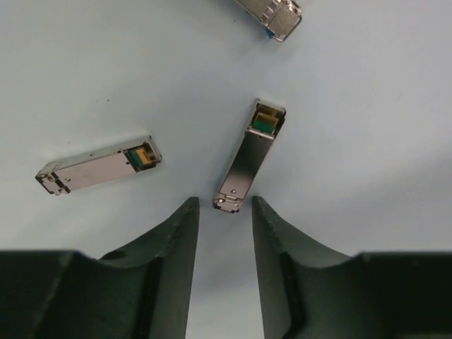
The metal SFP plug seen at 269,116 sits 0.056m from the gripper's fingertips.
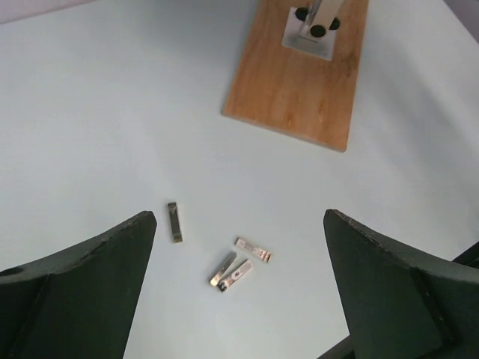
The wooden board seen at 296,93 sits 0.415m from the gripper's fingertips.
